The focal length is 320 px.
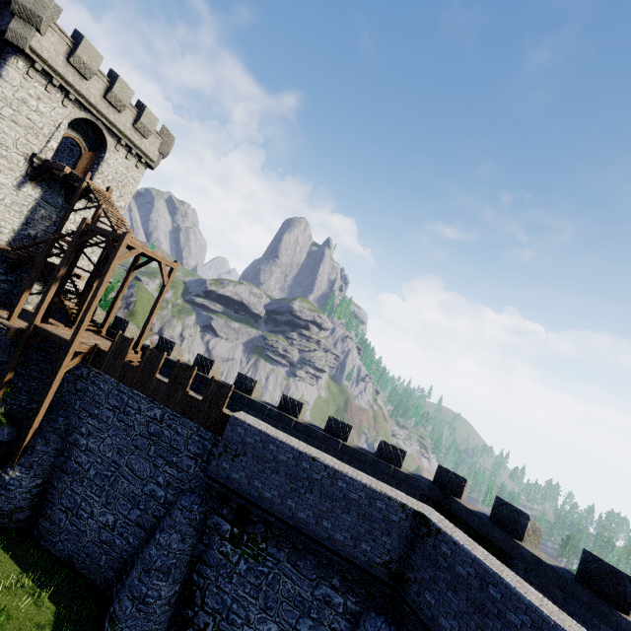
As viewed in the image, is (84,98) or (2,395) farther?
(84,98)

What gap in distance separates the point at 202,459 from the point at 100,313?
1443 cm

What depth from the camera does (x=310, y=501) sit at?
39.1 ft

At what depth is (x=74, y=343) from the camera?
15.2 metres

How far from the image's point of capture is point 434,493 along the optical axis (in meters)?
14.7

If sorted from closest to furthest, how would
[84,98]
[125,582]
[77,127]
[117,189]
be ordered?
[125,582] → [84,98] → [77,127] → [117,189]

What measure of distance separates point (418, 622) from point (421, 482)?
220 inches

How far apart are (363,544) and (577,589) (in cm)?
678

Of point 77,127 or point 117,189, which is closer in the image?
point 77,127

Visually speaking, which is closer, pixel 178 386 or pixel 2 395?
pixel 178 386

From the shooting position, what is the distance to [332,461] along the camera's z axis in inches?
488

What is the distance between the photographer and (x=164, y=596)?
39.2 feet

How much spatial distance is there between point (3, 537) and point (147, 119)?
26736 mm

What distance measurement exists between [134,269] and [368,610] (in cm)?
2103

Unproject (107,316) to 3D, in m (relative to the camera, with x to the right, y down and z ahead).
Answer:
(-13.08, 0.09, 19.89)

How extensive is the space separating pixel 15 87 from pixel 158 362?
17.9 meters

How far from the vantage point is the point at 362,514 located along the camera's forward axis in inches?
449

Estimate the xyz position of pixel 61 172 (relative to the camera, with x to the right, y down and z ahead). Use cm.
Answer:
(-1666, -941, 2070)

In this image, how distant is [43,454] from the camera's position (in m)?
15.0

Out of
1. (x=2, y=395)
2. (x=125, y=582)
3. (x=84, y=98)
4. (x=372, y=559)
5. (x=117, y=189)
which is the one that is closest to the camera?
(x=372, y=559)

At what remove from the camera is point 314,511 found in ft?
38.8

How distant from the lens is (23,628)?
10680mm

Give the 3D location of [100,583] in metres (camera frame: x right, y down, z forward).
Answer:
(-9.36, 11.63, 13.70)
